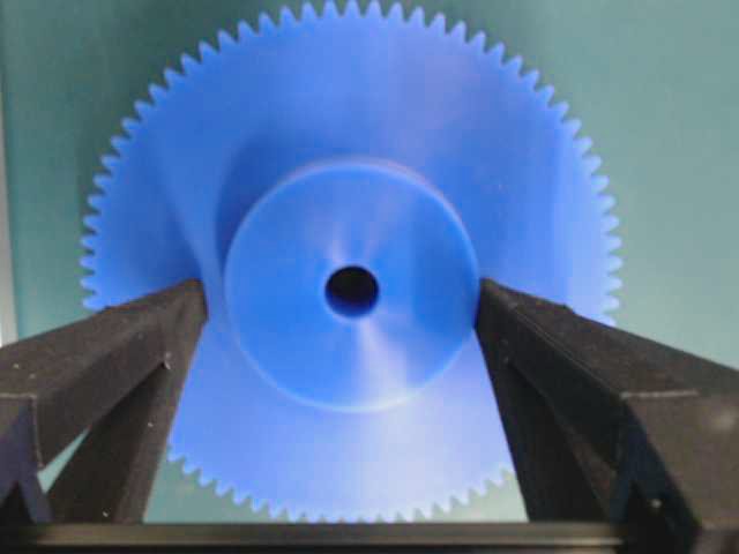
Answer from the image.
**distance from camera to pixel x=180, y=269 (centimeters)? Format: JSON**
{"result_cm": 15.7}

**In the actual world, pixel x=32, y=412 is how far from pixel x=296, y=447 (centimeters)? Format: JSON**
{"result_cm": 8.1}

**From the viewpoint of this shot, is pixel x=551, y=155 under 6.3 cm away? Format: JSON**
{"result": false}

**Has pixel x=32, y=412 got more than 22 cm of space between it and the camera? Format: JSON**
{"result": false}

